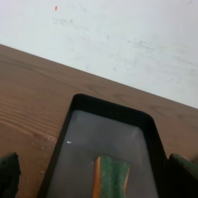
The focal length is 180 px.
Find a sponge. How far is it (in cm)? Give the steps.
Position in the image: (109, 176)
Edge pixels: (94, 176), (127, 179)
Apparent size = √((127 − 94)² + (179 − 176)²) = 33 px
Physical size ≈ 5.0 cm
Distance = focal length × physical size ÷ apparent size = 180 × 5.0 ÷ 33 = 27.3 cm
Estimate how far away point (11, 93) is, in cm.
40.3
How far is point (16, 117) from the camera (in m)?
0.344
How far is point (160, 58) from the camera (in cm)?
56.4
